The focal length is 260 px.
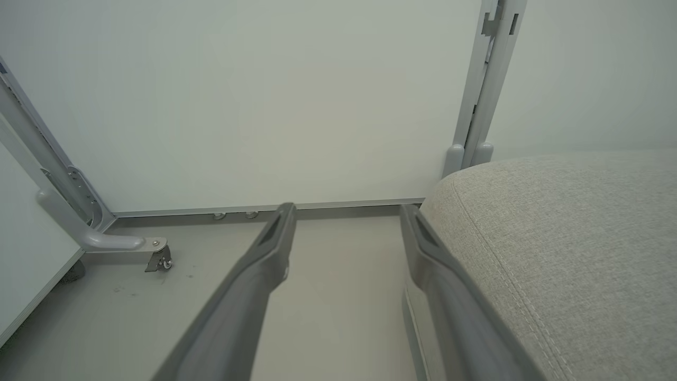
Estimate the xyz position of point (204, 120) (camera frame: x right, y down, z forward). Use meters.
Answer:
(-0.303, -0.156, 0.582)

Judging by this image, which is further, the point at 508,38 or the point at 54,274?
the point at 54,274

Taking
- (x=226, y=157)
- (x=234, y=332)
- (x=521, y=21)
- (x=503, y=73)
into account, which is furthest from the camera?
(x=226, y=157)

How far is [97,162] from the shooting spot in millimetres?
639

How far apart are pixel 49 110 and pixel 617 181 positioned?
1.023 m

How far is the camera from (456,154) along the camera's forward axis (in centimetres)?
61.8

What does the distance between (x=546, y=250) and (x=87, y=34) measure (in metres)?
0.797

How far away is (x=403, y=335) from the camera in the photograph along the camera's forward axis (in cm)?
50.5

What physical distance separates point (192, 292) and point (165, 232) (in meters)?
0.272

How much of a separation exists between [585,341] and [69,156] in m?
0.985

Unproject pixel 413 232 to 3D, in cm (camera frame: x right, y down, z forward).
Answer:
(2.6, 1.5, 9.0)

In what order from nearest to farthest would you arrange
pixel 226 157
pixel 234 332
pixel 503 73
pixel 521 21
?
pixel 234 332 < pixel 521 21 < pixel 503 73 < pixel 226 157

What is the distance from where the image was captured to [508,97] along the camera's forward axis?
21.83 inches

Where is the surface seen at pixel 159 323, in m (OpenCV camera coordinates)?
(-0.389, 0.292, 0.551)

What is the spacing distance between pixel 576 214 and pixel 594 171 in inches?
3.83

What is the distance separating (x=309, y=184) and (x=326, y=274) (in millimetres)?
232

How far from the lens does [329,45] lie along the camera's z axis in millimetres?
496

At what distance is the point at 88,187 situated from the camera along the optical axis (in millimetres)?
675

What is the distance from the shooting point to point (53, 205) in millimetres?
545

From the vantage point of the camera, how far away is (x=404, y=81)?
0.537 meters

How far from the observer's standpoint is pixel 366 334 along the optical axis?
509 mm

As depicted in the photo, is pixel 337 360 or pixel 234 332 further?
pixel 337 360
